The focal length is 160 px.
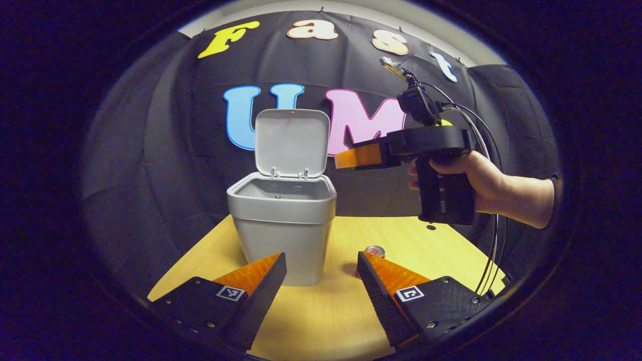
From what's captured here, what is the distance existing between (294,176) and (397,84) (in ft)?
2.010

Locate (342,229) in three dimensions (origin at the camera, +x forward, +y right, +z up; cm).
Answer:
(65.9, 8.8, -22.0)

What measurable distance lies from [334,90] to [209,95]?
555 millimetres

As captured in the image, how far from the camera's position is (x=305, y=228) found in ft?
0.883

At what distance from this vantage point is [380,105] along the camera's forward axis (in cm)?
54.8

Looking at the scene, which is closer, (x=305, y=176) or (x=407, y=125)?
(x=305, y=176)

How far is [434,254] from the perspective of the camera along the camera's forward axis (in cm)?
46.0

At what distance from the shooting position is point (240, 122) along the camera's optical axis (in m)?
0.537

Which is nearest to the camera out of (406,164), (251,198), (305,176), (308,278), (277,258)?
(277,258)

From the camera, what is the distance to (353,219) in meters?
0.755

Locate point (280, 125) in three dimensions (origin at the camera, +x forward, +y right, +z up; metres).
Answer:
(0.382, -0.109, 0.175)

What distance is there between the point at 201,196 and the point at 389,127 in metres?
0.980

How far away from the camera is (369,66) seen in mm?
488

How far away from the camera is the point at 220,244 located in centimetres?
45.1

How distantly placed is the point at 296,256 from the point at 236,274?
0.736 ft

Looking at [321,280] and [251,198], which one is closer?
[251,198]

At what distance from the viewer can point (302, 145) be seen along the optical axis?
414 millimetres
